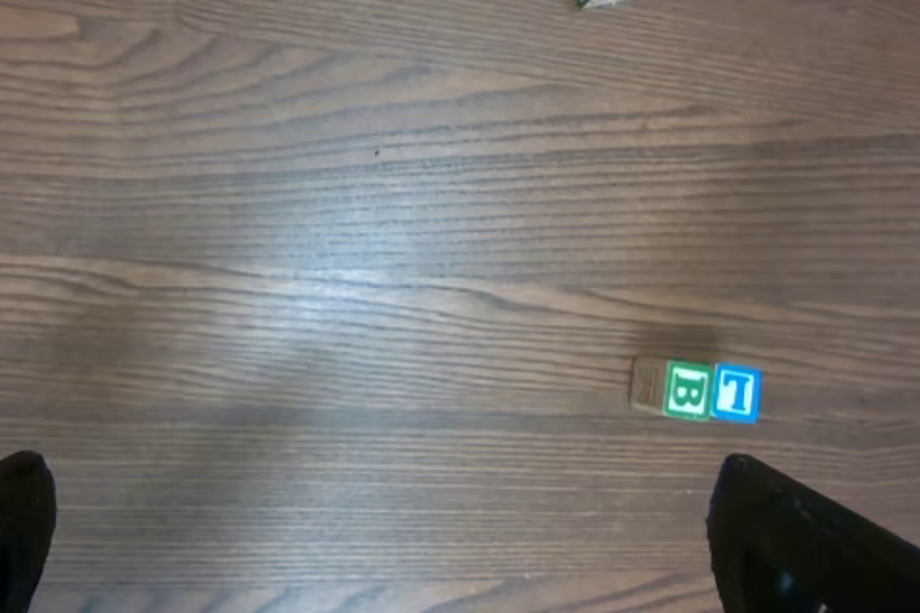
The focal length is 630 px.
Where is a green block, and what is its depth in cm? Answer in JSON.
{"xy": [689, 378], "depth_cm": 34.0}
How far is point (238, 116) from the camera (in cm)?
33.0
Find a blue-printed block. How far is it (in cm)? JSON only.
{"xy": [741, 379], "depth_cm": 34.5}
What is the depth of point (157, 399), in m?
0.31
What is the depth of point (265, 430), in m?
0.32
